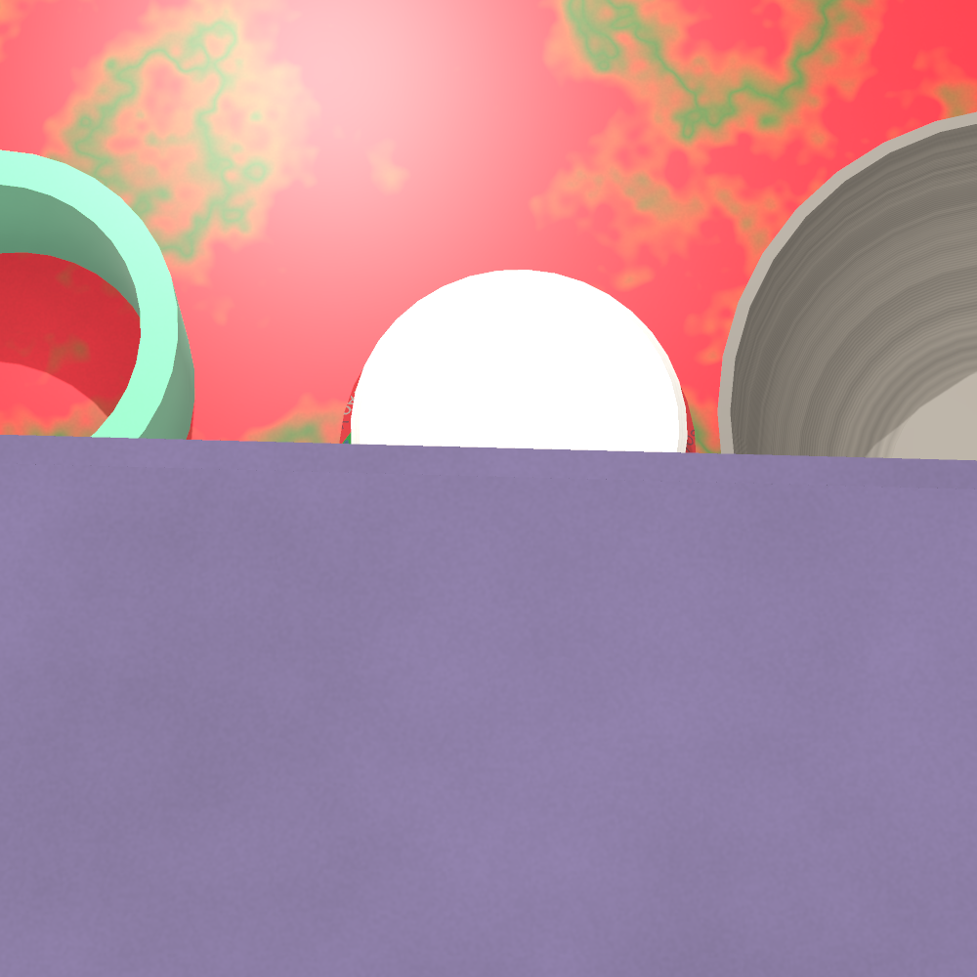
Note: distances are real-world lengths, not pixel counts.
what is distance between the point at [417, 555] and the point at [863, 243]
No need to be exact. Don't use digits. thirty-eight centimetres
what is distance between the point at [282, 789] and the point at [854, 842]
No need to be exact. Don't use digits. seven centimetres
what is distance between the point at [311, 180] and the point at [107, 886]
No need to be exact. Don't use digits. forty-three centimetres
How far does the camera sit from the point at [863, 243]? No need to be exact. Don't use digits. seventy-six centimetres
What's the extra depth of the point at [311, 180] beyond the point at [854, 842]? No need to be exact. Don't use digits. forty-one centimetres
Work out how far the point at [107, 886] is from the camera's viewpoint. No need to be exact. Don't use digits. thirty-nine centimetres
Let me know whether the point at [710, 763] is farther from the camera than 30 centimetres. yes
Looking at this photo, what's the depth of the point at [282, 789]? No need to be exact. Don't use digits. thirty-nine centimetres
